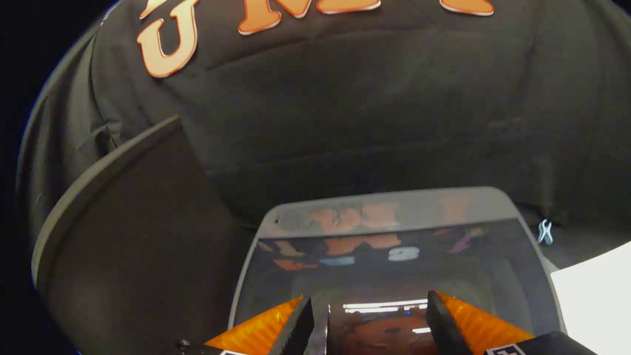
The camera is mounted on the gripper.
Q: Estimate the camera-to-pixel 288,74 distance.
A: approximately 54.1 cm
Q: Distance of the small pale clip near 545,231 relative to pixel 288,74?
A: approximately 108.1 cm
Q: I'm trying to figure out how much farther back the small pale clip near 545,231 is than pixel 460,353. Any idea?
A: approximately 51.5 cm
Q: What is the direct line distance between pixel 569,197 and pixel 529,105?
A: approximately 49.2 cm
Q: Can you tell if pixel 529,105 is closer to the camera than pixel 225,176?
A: yes
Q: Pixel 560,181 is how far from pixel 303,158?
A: approximately 87.6 cm
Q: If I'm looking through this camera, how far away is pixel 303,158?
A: approximately 65.4 cm
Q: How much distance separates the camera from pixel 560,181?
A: approximately 48.8 cm
